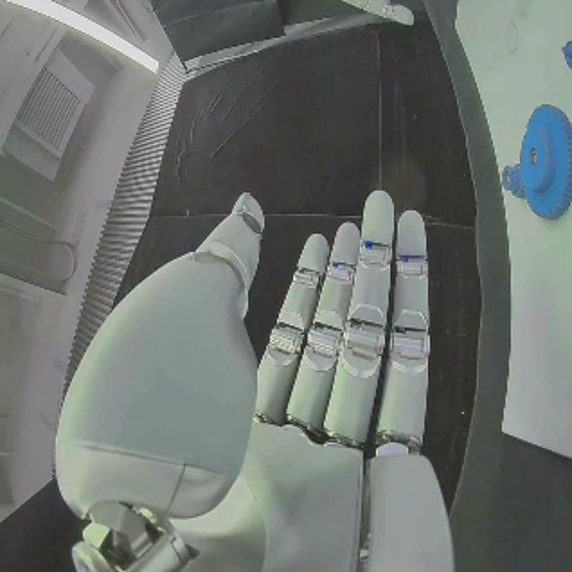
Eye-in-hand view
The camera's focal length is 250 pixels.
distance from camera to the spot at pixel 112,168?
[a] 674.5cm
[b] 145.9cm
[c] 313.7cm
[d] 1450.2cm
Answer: [b] 145.9cm
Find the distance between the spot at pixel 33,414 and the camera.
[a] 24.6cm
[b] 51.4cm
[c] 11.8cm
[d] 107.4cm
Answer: [d] 107.4cm
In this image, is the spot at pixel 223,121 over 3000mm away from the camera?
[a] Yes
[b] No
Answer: [b] No
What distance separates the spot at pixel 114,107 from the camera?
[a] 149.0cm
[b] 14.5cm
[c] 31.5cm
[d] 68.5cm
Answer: [a] 149.0cm
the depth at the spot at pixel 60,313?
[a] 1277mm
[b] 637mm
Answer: [a] 1277mm
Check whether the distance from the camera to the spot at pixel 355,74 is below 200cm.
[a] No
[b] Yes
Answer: [b] Yes
